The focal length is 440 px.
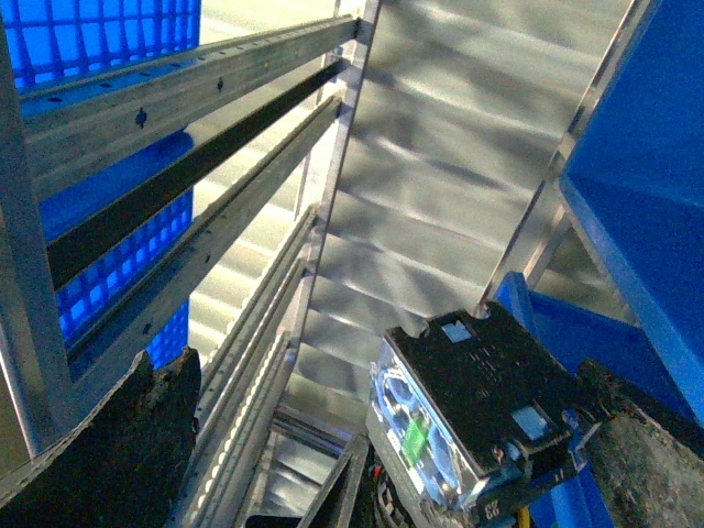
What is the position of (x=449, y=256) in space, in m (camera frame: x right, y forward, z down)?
(0.230, 1.034, -0.028)

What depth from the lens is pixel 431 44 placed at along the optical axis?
2.725 ft

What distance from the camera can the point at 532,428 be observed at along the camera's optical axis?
8.5 cm

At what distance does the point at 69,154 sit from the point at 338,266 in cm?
93.2

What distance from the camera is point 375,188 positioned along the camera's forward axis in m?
1.00

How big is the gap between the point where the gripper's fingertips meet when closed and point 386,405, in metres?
0.01

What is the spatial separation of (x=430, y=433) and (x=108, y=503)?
58mm

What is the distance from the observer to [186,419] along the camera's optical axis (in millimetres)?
87

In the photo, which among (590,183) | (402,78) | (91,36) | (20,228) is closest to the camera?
(20,228)

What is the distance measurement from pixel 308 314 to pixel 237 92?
900 mm

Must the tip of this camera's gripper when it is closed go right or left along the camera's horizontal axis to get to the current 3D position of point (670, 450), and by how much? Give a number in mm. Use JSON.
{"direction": "right", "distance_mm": 44}

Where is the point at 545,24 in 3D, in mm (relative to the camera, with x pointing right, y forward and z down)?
(342, 766, -431)

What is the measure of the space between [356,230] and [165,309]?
2.442 ft

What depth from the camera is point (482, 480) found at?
0.08 meters

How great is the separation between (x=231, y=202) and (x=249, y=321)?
302mm

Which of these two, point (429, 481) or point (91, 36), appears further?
point (91, 36)

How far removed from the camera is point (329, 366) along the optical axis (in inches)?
50.95

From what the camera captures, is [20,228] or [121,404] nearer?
[121,404]

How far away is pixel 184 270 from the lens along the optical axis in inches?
14.26

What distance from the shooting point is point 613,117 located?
37.0cm

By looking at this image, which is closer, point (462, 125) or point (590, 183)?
point (590, 183)

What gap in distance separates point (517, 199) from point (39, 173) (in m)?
0.90

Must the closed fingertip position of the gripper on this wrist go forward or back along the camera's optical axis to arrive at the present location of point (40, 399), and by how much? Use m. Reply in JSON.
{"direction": "forward", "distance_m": 0.069}

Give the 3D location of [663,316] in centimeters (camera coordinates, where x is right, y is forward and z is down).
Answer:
(16.2, 22.6, 2.5)

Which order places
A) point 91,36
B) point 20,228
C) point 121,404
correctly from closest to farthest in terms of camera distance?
point 121,404 → point 20,228 → point 91,36

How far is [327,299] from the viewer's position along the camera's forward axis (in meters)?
1.18

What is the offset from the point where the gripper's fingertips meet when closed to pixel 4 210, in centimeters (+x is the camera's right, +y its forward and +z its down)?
(-11.3, 3.1, -4.0)
